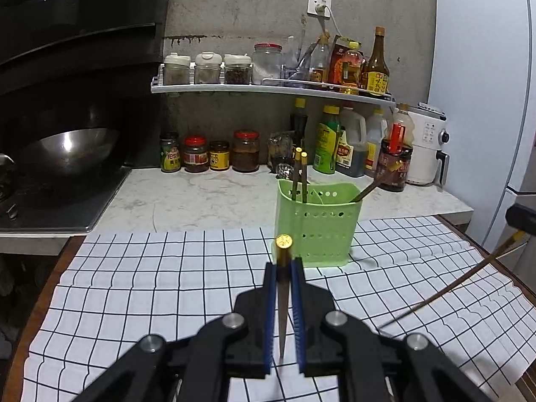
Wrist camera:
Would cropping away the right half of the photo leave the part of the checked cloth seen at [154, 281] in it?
yes
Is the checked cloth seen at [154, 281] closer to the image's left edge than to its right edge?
yes
